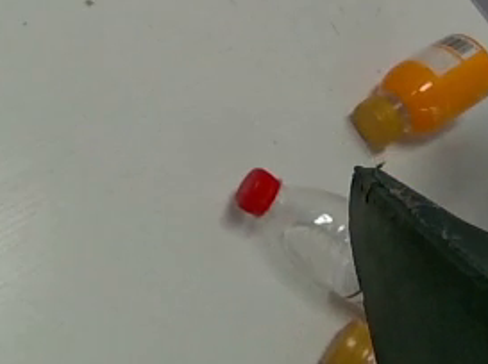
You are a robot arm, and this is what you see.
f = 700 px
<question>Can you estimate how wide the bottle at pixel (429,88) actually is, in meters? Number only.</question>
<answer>0.062</answer>
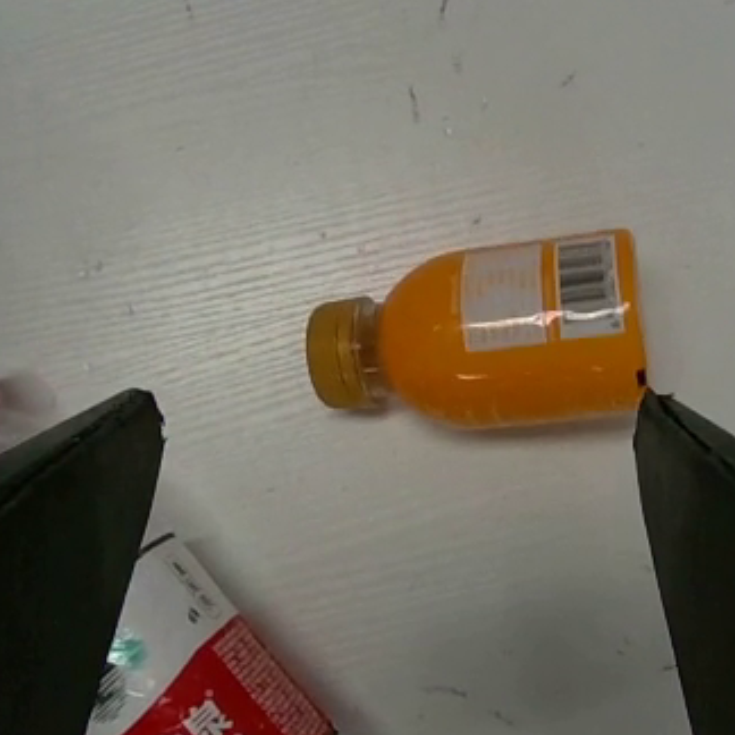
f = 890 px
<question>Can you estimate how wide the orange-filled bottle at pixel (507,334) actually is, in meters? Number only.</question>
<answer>0.060</answer>
